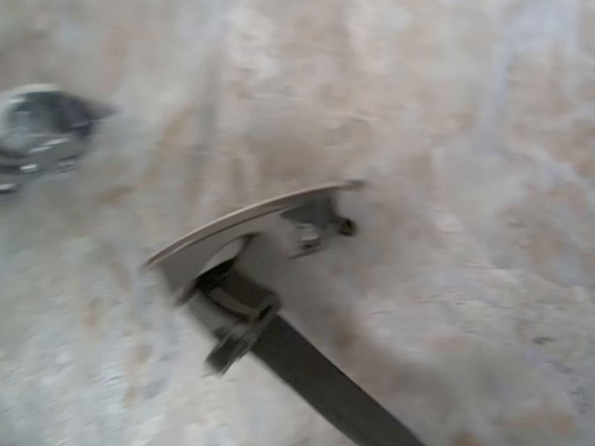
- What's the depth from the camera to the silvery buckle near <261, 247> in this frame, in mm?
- 151mm.
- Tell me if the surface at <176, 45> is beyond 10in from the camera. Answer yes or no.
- No.
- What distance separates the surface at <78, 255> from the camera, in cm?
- 16.3cm.
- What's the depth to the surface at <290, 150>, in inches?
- 5.8in.
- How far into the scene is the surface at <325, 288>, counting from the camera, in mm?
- 148mm.
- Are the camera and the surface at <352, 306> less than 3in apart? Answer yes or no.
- No.
